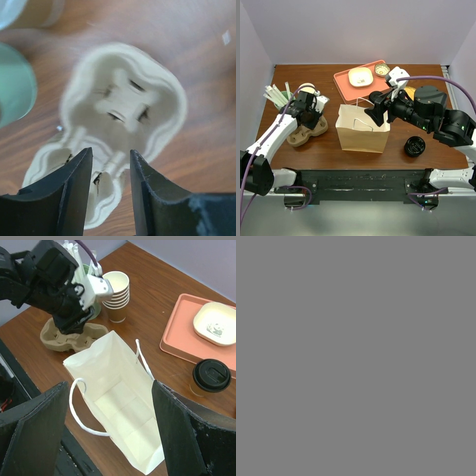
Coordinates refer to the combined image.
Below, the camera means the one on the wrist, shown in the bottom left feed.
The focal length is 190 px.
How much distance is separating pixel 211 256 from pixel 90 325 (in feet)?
1.55

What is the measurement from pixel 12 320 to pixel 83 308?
452 mm

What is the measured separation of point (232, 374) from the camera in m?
0.57

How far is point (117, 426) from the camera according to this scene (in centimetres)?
52.5

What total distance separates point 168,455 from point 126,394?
455 mm

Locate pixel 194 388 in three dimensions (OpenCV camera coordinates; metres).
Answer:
(0.207, 0.082, 0.529)

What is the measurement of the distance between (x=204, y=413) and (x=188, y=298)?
68.1cm

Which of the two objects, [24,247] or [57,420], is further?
[24,247]

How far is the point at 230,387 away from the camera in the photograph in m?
0.56

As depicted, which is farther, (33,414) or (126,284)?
(126,284)

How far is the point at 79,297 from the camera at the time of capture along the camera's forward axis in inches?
16.73

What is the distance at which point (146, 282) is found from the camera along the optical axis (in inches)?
30.32

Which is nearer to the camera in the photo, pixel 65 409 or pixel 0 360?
pixel 65 409

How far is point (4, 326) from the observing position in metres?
0.72

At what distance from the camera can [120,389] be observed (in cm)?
57.1

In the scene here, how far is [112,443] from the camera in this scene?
51.2cm

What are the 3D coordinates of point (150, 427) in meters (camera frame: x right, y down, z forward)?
(0.088, 0.187, 0.523)
